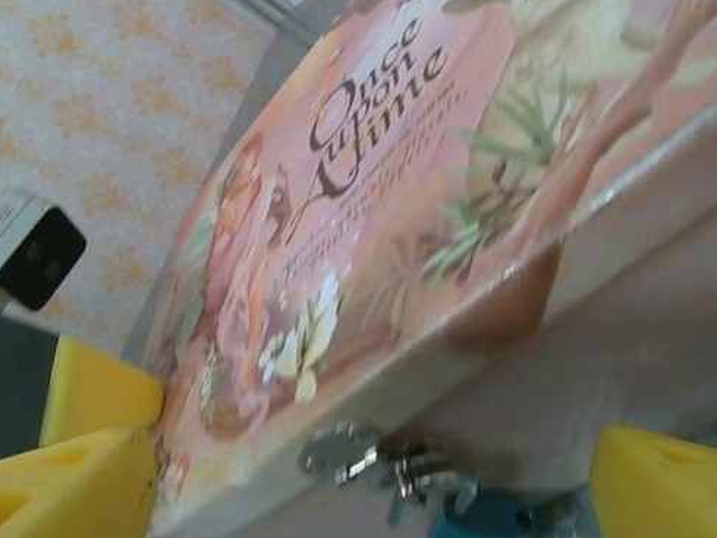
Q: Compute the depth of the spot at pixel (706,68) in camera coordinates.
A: 7.6 cm
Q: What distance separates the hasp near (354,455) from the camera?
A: 12.6 cm
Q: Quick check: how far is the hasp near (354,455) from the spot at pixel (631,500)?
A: 6.0 cm
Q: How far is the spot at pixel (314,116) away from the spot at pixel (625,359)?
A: 13.5 cm
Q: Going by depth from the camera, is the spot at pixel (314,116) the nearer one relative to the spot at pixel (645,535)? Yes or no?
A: no
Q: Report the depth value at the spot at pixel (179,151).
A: 73.5 cm
